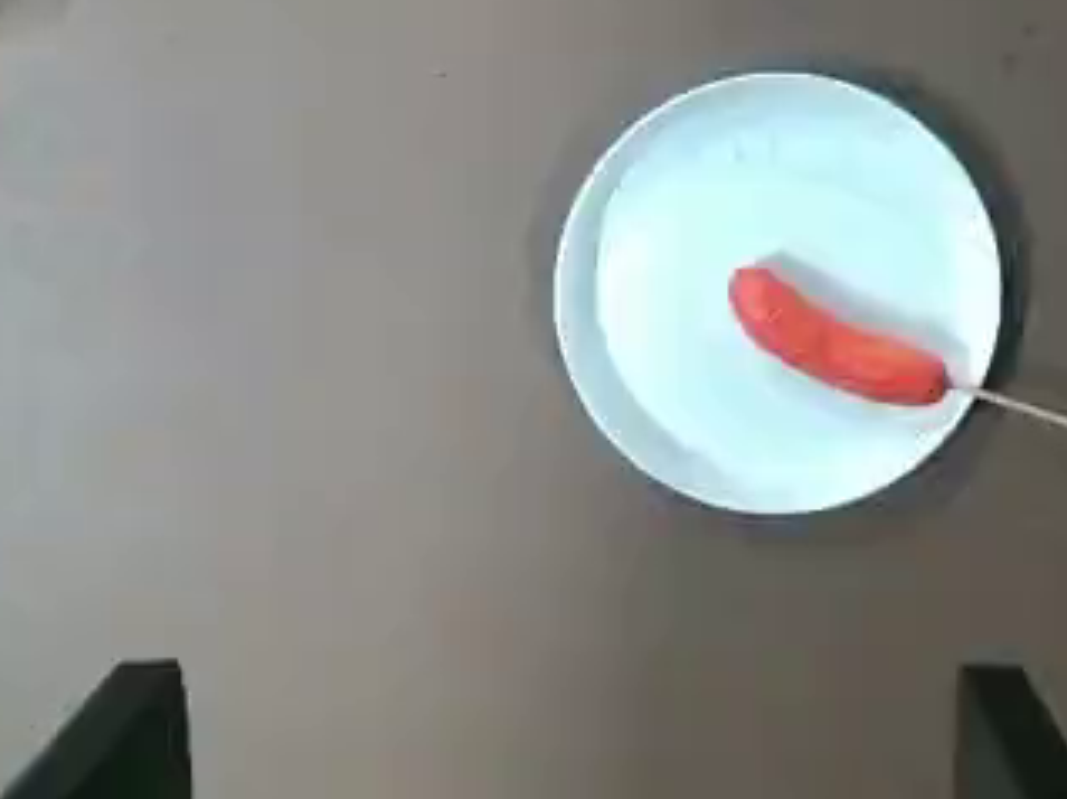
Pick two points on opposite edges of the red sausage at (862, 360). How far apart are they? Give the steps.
Physical size ≈ 9.5 cm
Opposite edges: (730, 292), (939, 400)
Apparent size = √((939 - 730)² + (400 - 292)²) = 235 px
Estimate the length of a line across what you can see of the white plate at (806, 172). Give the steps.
Physical size ≈ 18.6 cm
Opposite edges: (555, 293), (1001, 293)
Apparent size = 1001 - 555 = 446 px
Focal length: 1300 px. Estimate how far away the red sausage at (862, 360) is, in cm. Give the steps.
Depth = focal length × physical size / apparent size = 1300 × 9.5 / 235 = 52.6 cm
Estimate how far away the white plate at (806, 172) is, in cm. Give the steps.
Depth = focal length × physical size / apparent size = 1300 × 18.6 / 446 = 54.2 cm
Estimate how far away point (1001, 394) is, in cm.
55.4
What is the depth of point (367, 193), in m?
0.556
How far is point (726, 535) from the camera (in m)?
0.565
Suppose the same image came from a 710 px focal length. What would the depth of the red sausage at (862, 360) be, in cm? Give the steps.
Depth = focal length × physical size / apparent size = 710 × 9.5 / 235 = 28.7 cm
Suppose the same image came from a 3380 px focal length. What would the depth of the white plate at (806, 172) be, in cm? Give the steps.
Depth = focal length × physical size / apparent size = 3380 × 18.6 / 446 = 141.0 cm
